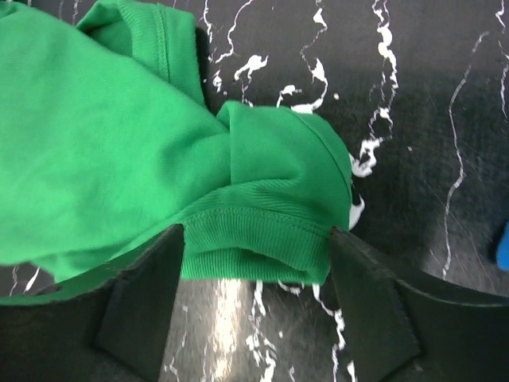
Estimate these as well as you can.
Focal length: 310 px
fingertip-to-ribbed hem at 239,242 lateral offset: left 0.3 inches
